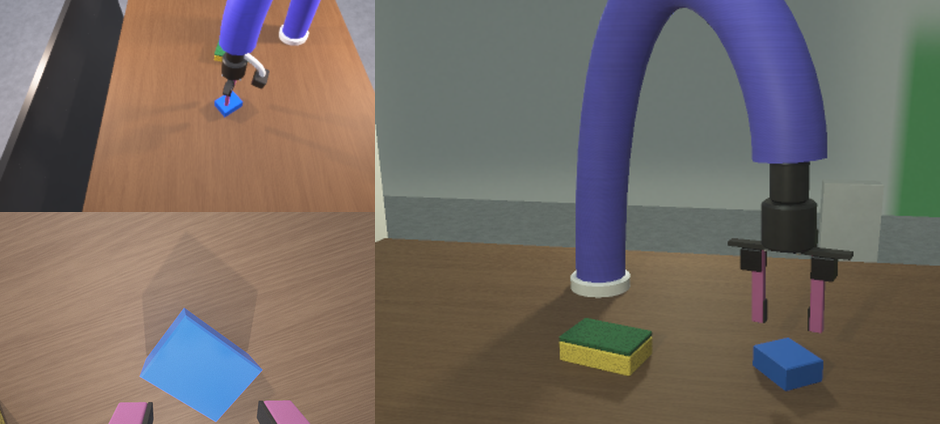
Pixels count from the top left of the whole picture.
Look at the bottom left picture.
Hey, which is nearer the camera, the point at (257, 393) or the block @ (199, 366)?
block @ (199, 366)

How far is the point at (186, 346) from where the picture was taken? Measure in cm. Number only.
10.5

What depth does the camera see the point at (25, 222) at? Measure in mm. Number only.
109

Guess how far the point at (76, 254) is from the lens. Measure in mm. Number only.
115

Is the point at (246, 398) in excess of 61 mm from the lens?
Yes.

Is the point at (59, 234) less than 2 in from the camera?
No.

